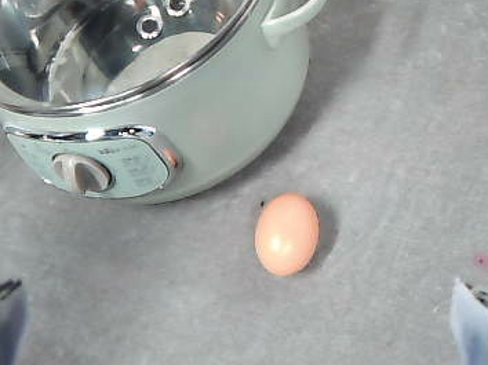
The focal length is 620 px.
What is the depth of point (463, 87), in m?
0.474
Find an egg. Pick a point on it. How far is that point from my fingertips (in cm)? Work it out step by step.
Where the fingertips would meet: pixel (253, 296), depth ≈ 13.4 cm
Egg: pixel (287, 230), depth ≈ 41.0 cm
Ahead = object depth - fingertip depth = 41.0 - 13.4 = 27.6 cm
Right of the fingertips ≈ 2.2 cm
Down from the fingertips ≈ 1.0 cm
Distance = sqrt(ahead^2 + right^2 + down^2) = sqrt(27.6^2 + 2.2^2 + 1.0^2) = 27.7 cm
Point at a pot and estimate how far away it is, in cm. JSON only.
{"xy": [137, 62], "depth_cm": 53.3}
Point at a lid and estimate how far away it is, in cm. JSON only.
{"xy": [64, 35], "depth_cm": 49.9}
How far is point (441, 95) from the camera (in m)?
0.476
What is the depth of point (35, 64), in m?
0.478
